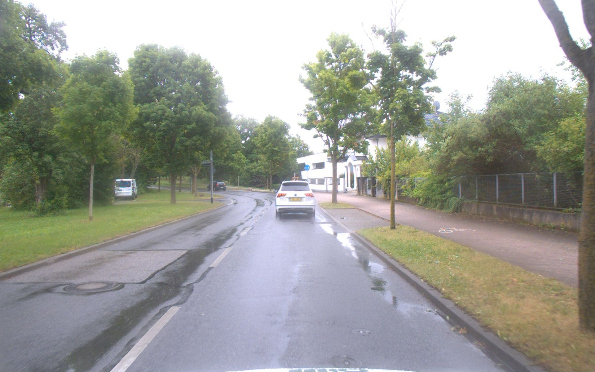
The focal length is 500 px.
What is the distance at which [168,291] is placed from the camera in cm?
737

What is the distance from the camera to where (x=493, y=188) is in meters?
20.2

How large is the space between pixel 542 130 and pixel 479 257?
9.12 m

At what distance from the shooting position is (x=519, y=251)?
11009mm

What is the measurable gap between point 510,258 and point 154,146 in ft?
89.8

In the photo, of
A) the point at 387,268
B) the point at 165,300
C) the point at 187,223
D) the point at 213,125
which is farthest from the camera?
the point at 213,125

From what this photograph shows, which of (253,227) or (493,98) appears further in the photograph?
(253,227)

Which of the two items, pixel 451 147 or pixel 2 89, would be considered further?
pixel 451 147

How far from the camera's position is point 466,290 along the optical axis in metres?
6.90

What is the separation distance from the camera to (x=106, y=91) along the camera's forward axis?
795 inches

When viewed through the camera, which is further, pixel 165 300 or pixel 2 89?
pixel 2 89

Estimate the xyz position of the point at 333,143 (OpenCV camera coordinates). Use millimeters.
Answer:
(2017, -2449, 32512)

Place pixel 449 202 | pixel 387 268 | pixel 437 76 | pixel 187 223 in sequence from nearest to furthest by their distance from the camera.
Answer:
1. pixel 387 268
2. pixel 437 76
3. pixel 187 223
4. pixel 449 202

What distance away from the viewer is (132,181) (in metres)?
50.1

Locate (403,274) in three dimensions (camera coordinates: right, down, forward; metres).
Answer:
(1.76, 1.52, 8.74)

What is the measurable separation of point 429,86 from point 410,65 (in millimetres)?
1206

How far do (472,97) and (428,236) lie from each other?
1255 centimetres

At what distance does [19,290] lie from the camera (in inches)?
296

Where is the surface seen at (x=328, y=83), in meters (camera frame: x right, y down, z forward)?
(1.54, -5.59, 29.62)

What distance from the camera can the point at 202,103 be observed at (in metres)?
34.6

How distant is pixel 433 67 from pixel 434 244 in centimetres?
550

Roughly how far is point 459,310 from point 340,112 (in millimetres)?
26584

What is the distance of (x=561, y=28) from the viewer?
16.5 ft
